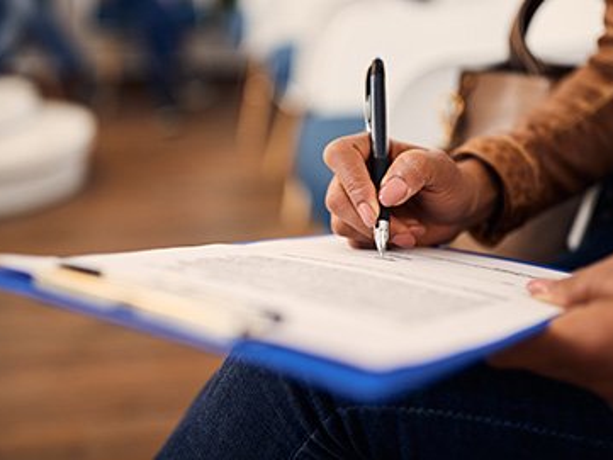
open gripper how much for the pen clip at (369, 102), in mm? 5 millimetres
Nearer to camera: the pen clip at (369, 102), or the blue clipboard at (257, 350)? the blue clipboard
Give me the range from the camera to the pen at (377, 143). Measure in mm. 1048 millimetres
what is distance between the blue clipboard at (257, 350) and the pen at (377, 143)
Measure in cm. 29.8 centimetres
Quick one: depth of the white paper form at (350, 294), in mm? 855 millimetres
